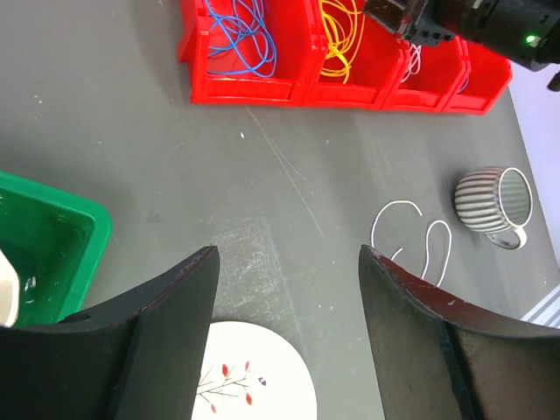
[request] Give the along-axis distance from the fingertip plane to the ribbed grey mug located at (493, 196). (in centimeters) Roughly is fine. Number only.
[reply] 24
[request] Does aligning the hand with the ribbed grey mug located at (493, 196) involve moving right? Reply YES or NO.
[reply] YES
